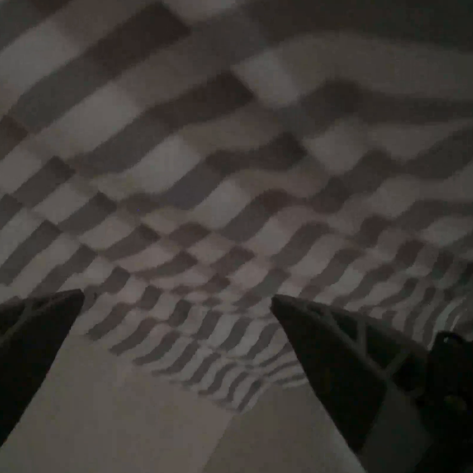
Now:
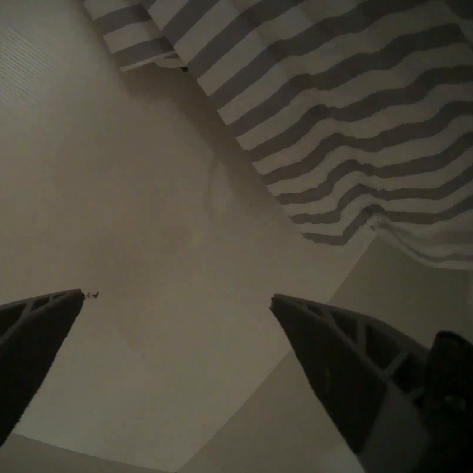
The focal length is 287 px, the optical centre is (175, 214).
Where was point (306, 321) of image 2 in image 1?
on the gripper
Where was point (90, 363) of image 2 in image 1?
out of view
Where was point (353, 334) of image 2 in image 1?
on the gripper
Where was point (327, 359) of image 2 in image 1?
on the gripper
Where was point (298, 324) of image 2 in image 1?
on the gripper
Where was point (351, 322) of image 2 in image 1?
on the gripper
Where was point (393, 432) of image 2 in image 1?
on the gripper
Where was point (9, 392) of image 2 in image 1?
on the gripper
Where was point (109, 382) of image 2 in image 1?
out of view
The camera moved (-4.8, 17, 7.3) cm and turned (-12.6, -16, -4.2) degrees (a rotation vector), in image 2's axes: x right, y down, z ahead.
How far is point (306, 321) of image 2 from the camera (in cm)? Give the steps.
Same point in image 1: it moves with the camera, so can't triangulate
Depth ≈ 8.8 cm
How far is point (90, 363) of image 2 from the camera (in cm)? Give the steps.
Same point in image 1: out of view, so can't triangulate
Depth ≈ 35.2 cm
